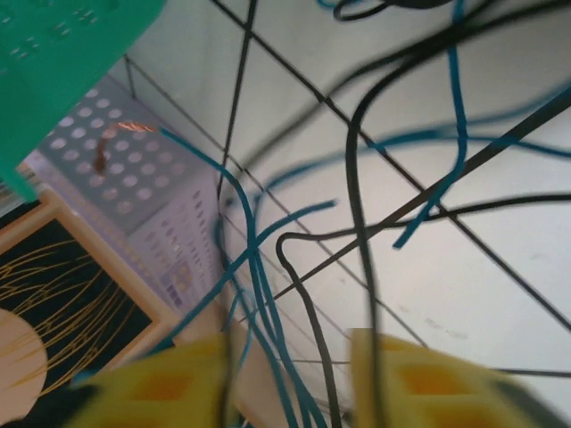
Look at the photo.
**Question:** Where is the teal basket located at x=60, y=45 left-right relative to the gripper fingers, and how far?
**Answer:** left by 3 inches

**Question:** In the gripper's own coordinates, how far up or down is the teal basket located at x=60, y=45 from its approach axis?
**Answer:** up by 3 inches

